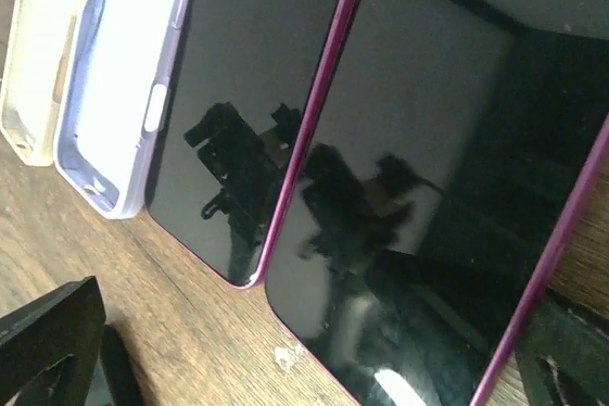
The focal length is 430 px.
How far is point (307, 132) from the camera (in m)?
0.125
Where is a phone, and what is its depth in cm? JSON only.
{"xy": [495, 61], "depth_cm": 9.4}
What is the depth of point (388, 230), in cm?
11.0
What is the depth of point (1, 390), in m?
0.065
